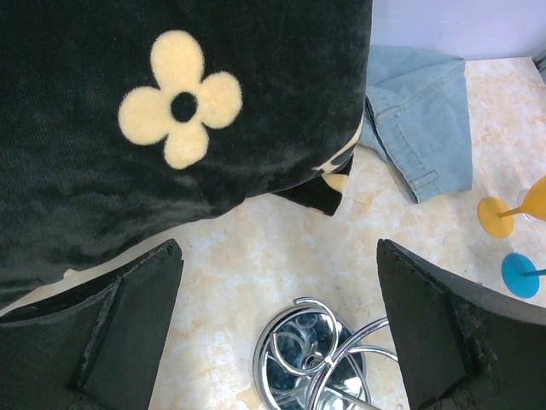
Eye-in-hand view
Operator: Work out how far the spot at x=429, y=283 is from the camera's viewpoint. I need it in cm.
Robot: Depth: 9.6 cm.
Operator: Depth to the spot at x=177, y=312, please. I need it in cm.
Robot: It's roughly 41.5 cm from the lens.
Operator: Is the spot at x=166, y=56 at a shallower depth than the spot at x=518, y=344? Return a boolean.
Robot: False
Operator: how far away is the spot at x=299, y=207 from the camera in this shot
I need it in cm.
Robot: Its depth is about 49.7 cm.
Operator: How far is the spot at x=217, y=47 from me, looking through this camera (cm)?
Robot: Around 26.7 cm.
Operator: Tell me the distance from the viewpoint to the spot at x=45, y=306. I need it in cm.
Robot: I'd say 7.9 cm.
